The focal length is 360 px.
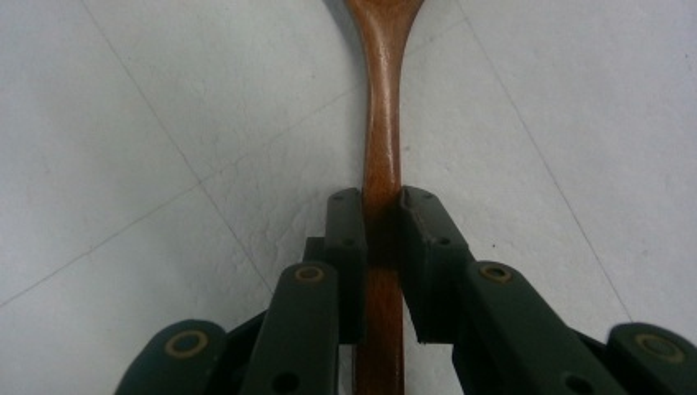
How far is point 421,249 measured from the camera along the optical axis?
0.235 ft

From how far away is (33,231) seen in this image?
0.356 feet

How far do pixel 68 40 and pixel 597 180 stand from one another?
163 mm

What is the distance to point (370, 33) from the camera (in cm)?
8.3

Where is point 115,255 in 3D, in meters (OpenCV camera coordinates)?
(-0.072, 0.018, 0.110)

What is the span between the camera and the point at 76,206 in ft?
0.353

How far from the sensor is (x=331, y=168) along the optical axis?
0.108 m

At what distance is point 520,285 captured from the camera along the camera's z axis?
6.4 centimetres

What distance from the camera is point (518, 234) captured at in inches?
4.41

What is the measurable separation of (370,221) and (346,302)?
23 mm

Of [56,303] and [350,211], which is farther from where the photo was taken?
[56,303]

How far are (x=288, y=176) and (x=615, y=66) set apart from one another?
0.104 meters

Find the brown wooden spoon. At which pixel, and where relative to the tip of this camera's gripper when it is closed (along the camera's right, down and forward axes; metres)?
(383,107), offset (0.000, -0.029, -0.022)

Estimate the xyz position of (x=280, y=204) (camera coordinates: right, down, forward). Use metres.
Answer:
(-0.021, 0.002, 0.109)

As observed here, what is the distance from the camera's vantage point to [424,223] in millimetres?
75

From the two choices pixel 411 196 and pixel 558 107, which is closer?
pixel 411 196

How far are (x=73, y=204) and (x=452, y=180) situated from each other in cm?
11.6
